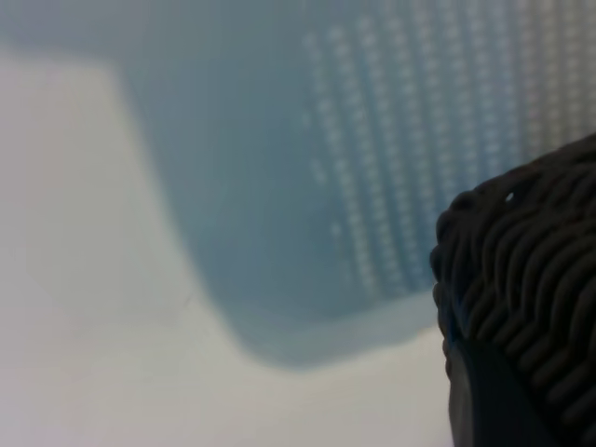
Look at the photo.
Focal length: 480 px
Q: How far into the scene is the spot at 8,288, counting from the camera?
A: Roughly 16.6cm
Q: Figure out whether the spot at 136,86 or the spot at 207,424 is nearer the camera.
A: The spot at 136,86
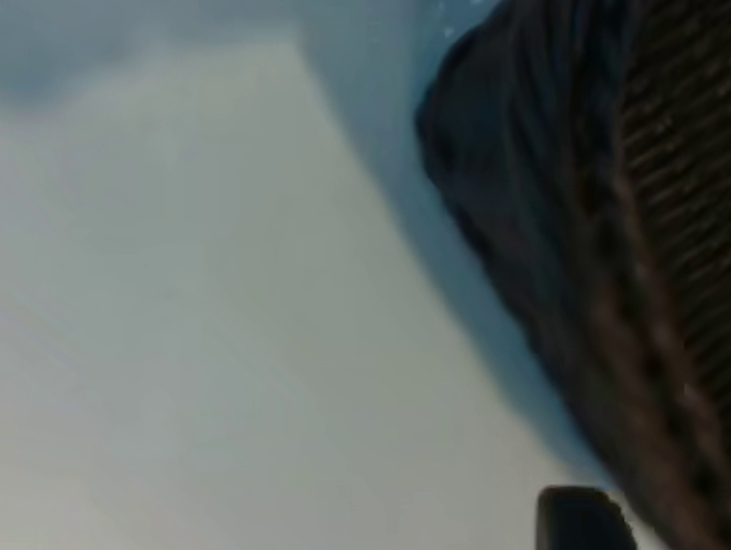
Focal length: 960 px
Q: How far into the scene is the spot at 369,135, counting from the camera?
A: Roughly 24.0cm
